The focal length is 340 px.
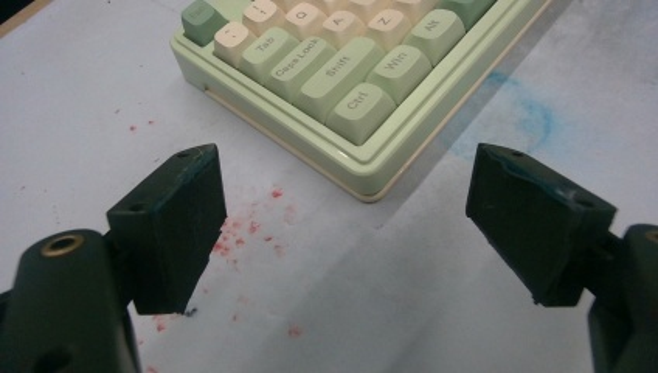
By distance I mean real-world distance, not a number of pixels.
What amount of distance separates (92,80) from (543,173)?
0.274 metres

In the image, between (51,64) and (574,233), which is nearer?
(574,233)

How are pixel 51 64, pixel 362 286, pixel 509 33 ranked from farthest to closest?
pixel 51 64 > pixel 509 33 > pixel 362 286

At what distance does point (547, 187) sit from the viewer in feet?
0.245

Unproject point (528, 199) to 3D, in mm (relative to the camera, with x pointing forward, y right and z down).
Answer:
(79, 47, 3)

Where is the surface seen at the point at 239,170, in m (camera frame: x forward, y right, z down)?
(0.162, -0.043, -0.008)

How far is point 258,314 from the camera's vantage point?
12.6 centimetres

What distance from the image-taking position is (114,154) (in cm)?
18.9

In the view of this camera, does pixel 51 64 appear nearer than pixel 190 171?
No

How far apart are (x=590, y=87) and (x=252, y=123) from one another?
15.0cm

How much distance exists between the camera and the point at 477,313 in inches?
4.29

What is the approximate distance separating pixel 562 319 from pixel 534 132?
0.071m

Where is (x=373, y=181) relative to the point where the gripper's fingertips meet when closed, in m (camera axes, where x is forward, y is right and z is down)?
(0.018, 0.012, 0.002)

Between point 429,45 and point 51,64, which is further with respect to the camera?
point 51,64

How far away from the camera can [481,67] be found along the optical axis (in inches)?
5.61

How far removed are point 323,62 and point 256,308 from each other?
0.103 meters

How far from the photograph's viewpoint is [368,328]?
115 millimetres

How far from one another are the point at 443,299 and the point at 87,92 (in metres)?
0.253

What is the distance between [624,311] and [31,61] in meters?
0.377

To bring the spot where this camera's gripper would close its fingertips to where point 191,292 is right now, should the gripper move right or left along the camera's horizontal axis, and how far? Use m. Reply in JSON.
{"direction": "left", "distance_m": 0.038}

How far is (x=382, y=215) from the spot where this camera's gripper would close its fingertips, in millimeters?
34

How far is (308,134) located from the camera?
134 millimetres

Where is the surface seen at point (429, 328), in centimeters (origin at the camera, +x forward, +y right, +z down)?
(11.0, 3.3, 4.6)

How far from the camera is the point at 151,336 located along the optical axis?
0.132m

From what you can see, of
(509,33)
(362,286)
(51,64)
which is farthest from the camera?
(51,64)

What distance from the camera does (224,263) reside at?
14.0 cm

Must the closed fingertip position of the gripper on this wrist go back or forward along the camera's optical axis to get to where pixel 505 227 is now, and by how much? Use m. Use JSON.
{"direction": "back", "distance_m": 0.020}
